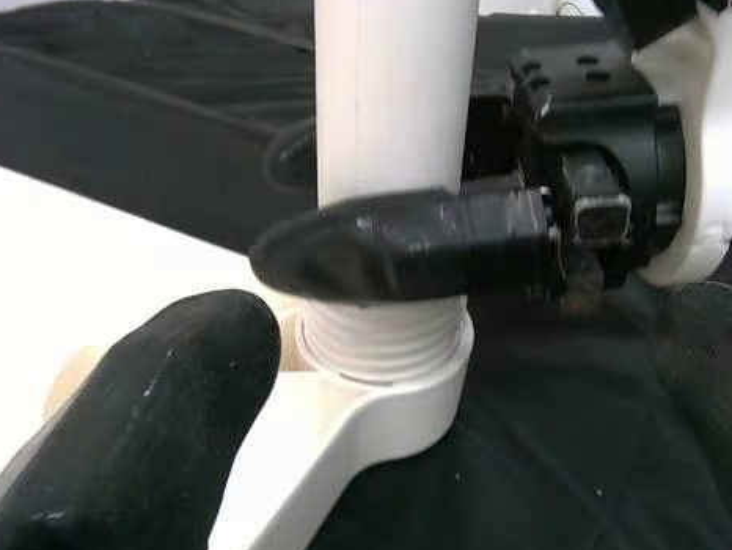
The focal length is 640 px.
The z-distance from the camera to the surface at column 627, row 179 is 150 mm.
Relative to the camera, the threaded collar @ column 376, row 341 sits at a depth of 187 mm.
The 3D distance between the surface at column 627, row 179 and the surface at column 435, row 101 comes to 50 mm.
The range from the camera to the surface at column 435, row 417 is 209 mm.
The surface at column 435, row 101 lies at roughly 154 mm from the camera.
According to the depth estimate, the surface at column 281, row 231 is 164 mm from the camera.
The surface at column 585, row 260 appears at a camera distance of 148 mm.
